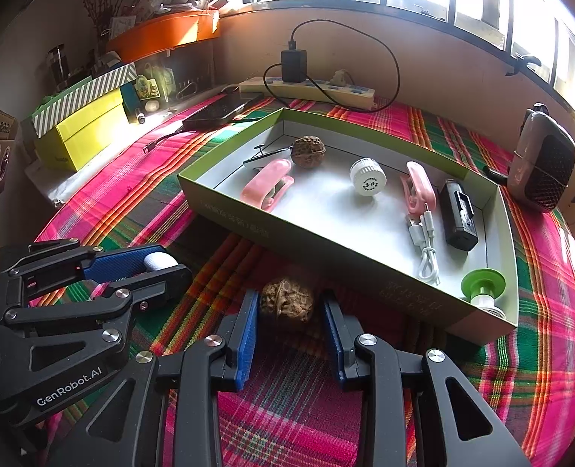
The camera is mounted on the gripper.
- depth to pixel <382, 334> (centimeters): 11
- 3D distance between pixel <397, 117> and pixel <337, 119> (centimeters): 20
- depth to pixel <104, 128> (centimeters): 29
- depth of pixel <441, 128> (centimeters): 32
- measured depth of pixel <335, 148> (centimeters): 23
- pixel <106, 165> distance from viewpoint (centimeters): 25
- d(pixel <104, 128>, pixel <335, 148>) (centimeters): 40
